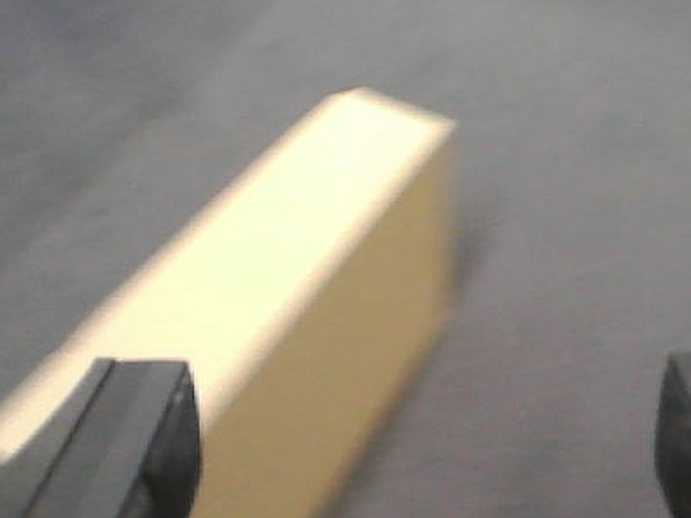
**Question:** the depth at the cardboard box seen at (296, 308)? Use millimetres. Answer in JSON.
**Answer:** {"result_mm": 323}

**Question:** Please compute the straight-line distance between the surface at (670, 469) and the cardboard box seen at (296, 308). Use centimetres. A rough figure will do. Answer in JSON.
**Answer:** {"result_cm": 22}

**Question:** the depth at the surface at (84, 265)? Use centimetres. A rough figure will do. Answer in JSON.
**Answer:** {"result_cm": 62}

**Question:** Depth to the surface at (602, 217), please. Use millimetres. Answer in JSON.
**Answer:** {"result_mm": 602}

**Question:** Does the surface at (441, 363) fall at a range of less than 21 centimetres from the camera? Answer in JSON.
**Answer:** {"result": false}

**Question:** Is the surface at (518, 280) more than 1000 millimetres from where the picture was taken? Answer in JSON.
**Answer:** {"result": false}

